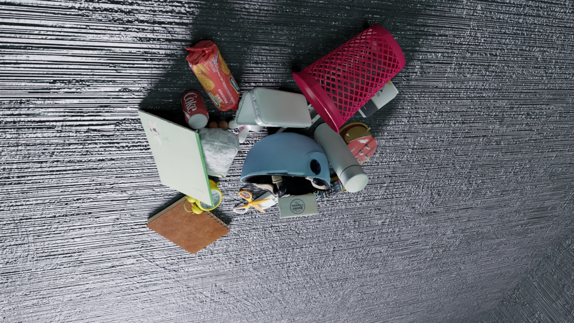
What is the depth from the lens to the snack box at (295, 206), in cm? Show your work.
Edges: (279, 208), (316, 203)
Physical size parallel to the image plane ≈ 11.2 cm
Size in pixels = √((316 − 279)² + (208 − 203)²) = 37 px
Focal length ≈ 410 px
Distance = focal length × physical size / size in pixels = 410 × 11.2 / 37 = 124.1 cm
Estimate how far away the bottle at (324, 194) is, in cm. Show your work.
Edges: (316, 199), (340, 181)
Physical size parallel to the image plane ≈ 9.9 cm
Size in pixels = √((340 − 316)² + (199 − 181)²) = 30 px
Distance = focal length × physical size / size in pixels = 410 × 9.9 / 30 = 135.3 cm
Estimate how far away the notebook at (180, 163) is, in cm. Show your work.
Edges: (138, 110), (211, 205)
Physical size parallel to the image plane ≈ 29.7 cm
Size in pixels = √((211 − 138)² + (205 − 110)²) = 120 px
Distance = focal length × physical size / size in pixels = 410 × 29.7 / 120 = 101.5 cm
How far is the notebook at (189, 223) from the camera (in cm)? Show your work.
Edges: (146, 224), (229, 231)
Physical size parallel to the image plane ≈ 25.8 cm
Size in pixels = √((229 − 146)² + (231 − 224)²) = 83 px
Distance = focal length × physical size / size in pixels = 410 × 25.8 / 83 = 127.4 cm
